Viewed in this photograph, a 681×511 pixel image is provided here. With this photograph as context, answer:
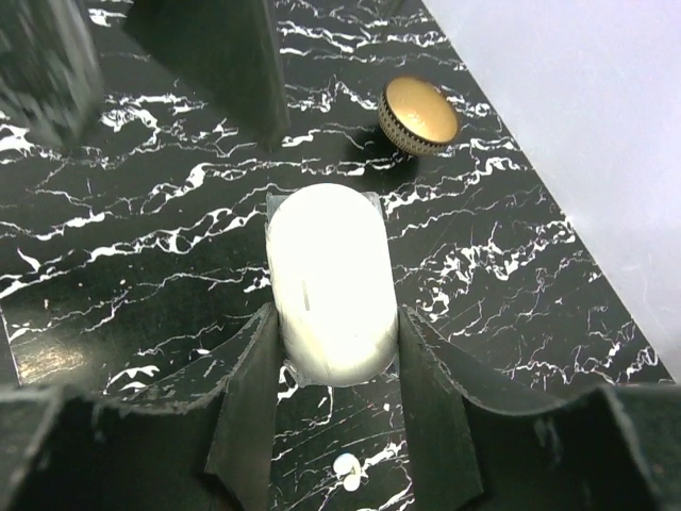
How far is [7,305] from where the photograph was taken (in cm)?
30.4

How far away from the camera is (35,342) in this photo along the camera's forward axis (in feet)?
0.986

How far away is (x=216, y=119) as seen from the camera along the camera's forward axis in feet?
1.493

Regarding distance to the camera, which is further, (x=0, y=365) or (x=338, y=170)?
(x=338, y=170)

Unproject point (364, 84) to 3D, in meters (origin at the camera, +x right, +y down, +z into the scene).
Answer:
(0.028, -0.248, 0.589)

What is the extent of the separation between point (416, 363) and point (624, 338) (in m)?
0.607

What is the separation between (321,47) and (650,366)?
25.48 inches

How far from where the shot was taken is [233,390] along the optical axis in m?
0.082

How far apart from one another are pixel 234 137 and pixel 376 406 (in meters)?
0.315

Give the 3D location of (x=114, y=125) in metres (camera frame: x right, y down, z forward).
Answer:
(-0.224, -0.131, 0.401)

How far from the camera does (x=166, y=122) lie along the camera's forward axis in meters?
0.426

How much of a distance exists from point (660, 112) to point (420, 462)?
24.09 inches

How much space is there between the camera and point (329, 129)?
1.706ft

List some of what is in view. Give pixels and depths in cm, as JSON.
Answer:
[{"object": "black marbled worktop", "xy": [129, 235], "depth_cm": 36.1}]

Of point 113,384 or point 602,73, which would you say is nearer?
point 113,384

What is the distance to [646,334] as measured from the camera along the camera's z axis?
60.8 cm

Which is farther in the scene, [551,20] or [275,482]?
[551,20]

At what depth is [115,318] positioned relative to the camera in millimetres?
329
